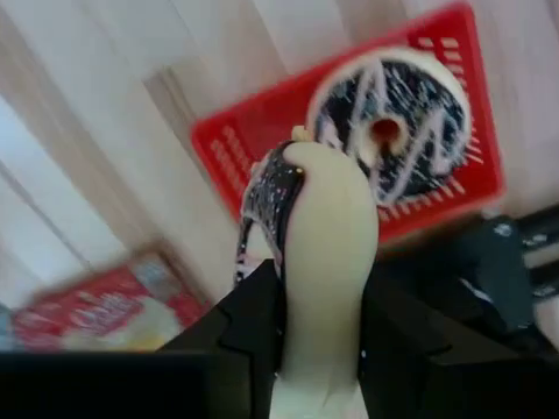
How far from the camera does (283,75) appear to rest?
9.55 inches

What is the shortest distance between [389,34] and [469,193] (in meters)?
0.11

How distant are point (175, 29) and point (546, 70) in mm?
237

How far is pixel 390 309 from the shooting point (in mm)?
75

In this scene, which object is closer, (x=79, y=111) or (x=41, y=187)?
(x=79, y=111)

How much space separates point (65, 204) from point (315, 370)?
0.27m

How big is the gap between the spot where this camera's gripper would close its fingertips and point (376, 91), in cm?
10.6

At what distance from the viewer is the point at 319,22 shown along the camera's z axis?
228 millimetres

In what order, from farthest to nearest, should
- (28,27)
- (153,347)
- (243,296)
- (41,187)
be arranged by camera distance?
(153,347) > (41,187) > (28,27) > (243,296)

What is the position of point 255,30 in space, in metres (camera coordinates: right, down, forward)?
(-0.015, -0.109, 0.230)

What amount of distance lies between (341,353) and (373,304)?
1.5 cm

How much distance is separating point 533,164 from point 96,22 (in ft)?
1.02

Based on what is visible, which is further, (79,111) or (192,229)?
(192,229)

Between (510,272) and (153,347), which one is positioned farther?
(153,347)

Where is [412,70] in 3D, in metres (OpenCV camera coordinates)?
(0.060, -0.063, 0.171)

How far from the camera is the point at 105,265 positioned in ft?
1.03

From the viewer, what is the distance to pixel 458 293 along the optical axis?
262 mm

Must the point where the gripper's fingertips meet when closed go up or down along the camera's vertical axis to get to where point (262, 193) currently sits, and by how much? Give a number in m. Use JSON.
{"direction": "up", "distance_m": 0.023}

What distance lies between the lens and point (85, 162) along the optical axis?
27.1cm

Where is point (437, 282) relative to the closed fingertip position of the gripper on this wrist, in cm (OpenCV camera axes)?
(10.6, 3.5, 16.9)

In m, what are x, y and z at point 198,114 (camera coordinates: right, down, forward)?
(-0.055, -0.064, 0.255)

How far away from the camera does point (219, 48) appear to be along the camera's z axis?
0.772ft

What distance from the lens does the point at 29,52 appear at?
0.24m

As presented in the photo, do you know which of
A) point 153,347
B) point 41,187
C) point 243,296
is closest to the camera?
point 243,296

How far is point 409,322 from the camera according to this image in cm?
6.9

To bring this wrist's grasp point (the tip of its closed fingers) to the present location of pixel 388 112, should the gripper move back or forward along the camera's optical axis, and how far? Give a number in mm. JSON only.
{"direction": "forward", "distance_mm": 71}

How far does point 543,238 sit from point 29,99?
382 mm
